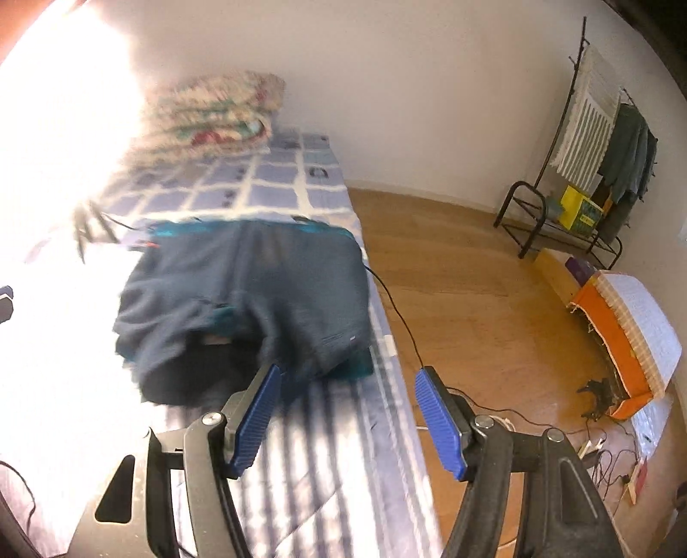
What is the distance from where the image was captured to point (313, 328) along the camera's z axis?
0.282m

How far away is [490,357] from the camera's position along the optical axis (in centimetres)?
83.4

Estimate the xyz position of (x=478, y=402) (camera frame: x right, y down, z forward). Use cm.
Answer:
(43.5, 34.8, 70.5)

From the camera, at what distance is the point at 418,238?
127.7 cm

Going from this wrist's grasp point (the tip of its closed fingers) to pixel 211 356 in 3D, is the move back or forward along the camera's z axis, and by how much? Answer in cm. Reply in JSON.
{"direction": "forward", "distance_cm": 10.9}

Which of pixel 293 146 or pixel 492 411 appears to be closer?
pixel 492 411

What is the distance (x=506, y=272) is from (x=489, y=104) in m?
0.925

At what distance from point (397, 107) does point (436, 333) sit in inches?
42.58

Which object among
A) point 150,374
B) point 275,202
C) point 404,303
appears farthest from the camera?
point 404,303

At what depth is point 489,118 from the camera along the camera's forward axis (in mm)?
1017

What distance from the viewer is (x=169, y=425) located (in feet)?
0.750

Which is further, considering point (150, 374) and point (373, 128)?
point (373, 128)

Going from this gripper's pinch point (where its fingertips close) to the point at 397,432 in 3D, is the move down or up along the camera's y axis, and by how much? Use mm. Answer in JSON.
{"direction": "down", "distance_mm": 126}

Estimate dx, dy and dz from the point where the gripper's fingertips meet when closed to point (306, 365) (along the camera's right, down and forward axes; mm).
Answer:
(-38, 39, 137)

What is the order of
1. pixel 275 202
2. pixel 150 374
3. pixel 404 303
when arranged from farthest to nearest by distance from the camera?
1. pixel 404 303
2. pixel 275 202
3. pixel 150 374

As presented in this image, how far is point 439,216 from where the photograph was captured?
1.460 meters

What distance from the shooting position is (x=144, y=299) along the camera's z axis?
25.6 centimetres

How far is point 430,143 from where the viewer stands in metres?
1.200

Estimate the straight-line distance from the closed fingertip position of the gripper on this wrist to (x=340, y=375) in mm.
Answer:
186

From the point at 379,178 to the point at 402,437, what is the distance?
1.400 meters

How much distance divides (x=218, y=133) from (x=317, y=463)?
38.37 inches

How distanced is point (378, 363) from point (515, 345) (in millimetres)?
867

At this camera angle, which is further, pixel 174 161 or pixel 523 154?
pixel 523 154

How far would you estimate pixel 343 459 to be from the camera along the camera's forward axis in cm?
25.1

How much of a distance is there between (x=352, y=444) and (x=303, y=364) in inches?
4.39

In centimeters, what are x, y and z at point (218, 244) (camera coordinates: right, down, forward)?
(-18.4, -7.2, 35.8)

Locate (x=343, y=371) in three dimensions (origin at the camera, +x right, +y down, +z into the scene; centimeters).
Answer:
(0.2, 9.5, 30.8)
